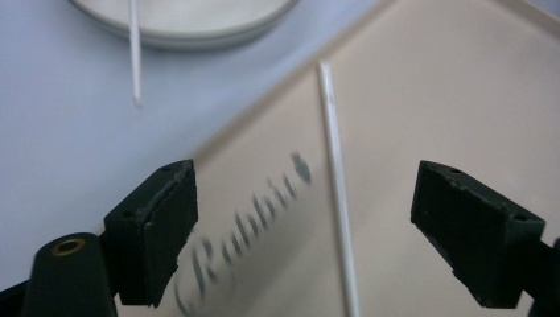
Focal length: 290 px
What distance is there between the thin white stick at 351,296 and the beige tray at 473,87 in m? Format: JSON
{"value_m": 0.181}
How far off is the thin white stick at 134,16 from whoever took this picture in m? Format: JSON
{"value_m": 0.179}
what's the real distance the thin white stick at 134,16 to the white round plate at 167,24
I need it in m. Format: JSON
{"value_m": 0.026}
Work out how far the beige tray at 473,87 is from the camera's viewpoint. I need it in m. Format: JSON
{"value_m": 0.218}
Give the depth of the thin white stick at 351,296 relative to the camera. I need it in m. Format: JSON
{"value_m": 0.152}
